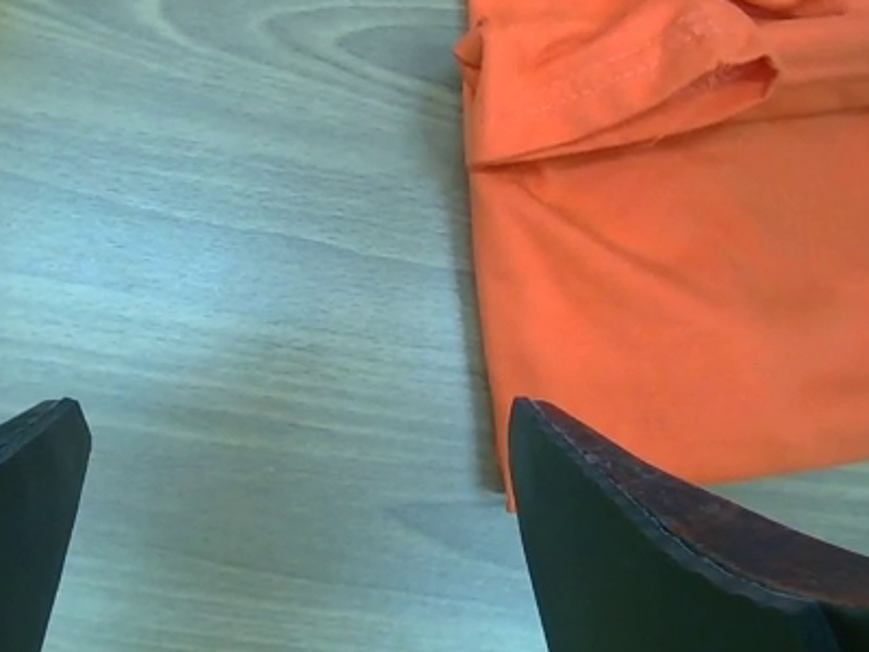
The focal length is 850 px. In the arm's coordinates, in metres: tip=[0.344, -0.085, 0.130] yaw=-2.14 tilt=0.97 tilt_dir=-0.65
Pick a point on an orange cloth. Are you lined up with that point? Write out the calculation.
Orange cloth: at (746, 264)
Spot straight below the gripper: (269, 407)
Gap right in the image: about 0.152 m
Gap up in the image: about 0.044 m
Image right, in the arm's axes = (cos(yaw), sin(yaw)) = (cos(-2.14), sin(-2.14)) = (-0.539, -0.842)
Image up, in the arm's axes = (-sin(yaw), cos(yaw)) = (0.842, -0.539)
Move = gap right * image right + gap up * image up = 0.152 * (-0.539, -0.842) + 0.044 * (0.842, -0.539) = (-0.045, -0.152) m
Goal = tip + move = (0.344, -0.085) + (-0.045, -0.152) = (0.299, -0.237) m
Length of the move = sqrt((-0.045)^2 + (-0.152)^2) = 0.159 m
Lined up (within 0.02 m)? 0.159 >= 0.02, so no
